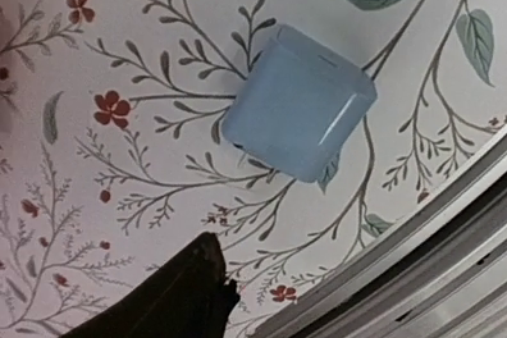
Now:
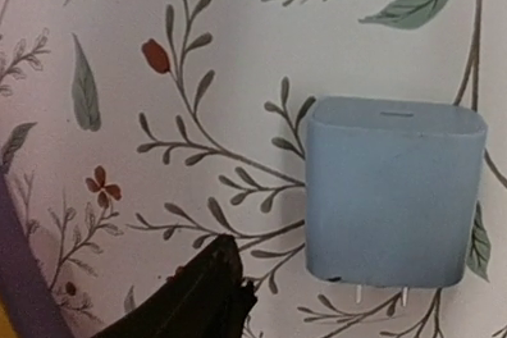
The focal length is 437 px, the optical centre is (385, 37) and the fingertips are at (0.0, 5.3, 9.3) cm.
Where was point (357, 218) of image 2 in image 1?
[272, 113]
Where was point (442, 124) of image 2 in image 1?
[351, 81]
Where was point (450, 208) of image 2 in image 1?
[329, 135]
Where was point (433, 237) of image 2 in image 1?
[310, 148]
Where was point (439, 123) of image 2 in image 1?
[350, 79]
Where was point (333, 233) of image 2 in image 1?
[249, 115]
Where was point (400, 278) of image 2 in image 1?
[277, 163]
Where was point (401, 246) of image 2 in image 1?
[290, 143]
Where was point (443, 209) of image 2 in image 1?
[325, 134]
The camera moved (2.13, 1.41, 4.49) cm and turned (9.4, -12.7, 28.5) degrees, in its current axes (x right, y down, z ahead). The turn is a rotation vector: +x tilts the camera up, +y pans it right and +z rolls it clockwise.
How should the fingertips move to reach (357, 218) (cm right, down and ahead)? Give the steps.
Match in image 1: (272, 113)
Lens distortion: large, but it mostly cancels out here
Corrected for the turn = (272, 113) rotated by (-9.4, 12.7, -28.5) degrees = (433, 208)
Parallax in x = 433 − 357 = 76 px
Pixels from centre = 433 − 385 = 48 px
Depth = (focal length × move right − pixels from centre × move ahead) ÷ parallax = (437 × 2.13 − 48 × 4.49) ÷ 76 = (930.81 − 215.52) ÷ 76 = 715.29 ÷ 76 = 9.4 cm
Right of the camera ≈ -0.6 cm
Down from the camera ≈ 4.1 cm
Offset = (right, down, depth) − fingertips = (-0.6, 4.1, 9.4) − (0.0, 5.3, 9.3) = (-0.6, -1.2, 0.1) cm
Between the fingers? maybe
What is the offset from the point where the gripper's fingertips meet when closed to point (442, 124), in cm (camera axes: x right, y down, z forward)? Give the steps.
Match in image 1: (351, 81)
Lens distortion: small
Corrected for the turn = (351, 81) rotated by (-9.4, 12.7, -28.5) degrees = (490, 141)
Parallax in x = 490 − 442 = 48 px
Pixels from centre = 490 − 385 = 105 px
Depth = (focal length × move right − pixels from centre × move ahead) ÷ parallax = (437 × 2.13 − 105 × 4.49) ÷ 48 = (930.81 − 471.45) ÷ 48 = 459.36 ÷ 48 = 9.6 cm
Right of the camera = (x − centre x) × depth ÷ focal length = (442 − 385) × 9.6 ÷ 437 = 1.3 cm
Down from the camera = (y − centre y) × depth ÷ focal length = (124 − 37) × 9.6 ÷ 437 = 1.9 cm
Offset = (right, down, depth) − fingertips = (1.3, 1.9, 9.6) − (0.0, 5.3, 9.3) = (1.3, -3.4, 0.3) cm
Between the fingers? no
